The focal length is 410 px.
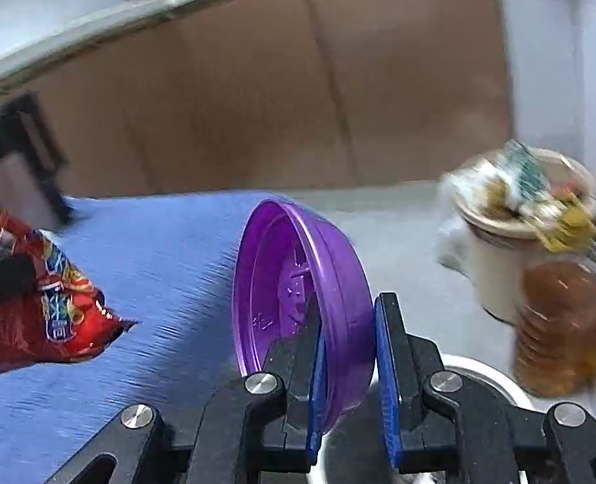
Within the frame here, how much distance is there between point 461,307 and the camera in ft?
2.720

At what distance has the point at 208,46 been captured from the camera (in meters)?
1.078

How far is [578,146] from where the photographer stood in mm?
682

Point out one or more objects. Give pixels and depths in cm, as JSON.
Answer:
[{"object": "white bin", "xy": [489, 370], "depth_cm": 41.4}, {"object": "purple plastic lid", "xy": [292, 285], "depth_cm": 16.3}, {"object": "oil bottle", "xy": [564, 318], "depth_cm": 48.7}]

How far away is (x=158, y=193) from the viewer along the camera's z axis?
109.4 centimetres

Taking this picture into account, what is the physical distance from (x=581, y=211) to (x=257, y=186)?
41.65 inches

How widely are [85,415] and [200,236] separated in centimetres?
23.9

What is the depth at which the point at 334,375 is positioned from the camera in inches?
4.03

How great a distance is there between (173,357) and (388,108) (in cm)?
87.4

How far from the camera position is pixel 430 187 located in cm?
109.4

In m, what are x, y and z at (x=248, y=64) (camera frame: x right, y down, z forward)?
(-0.153, -0.500, 1.067)

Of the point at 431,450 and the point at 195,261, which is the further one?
the point at 195,261

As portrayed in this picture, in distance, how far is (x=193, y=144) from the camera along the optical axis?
120.6 cm

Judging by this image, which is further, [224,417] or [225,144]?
[225,144]

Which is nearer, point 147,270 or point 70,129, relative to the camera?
point 147,270

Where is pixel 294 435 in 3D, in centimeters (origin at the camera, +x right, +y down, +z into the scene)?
(-0.2, 3.8, 7.4)

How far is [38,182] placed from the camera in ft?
1.876

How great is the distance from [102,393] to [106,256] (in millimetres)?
239
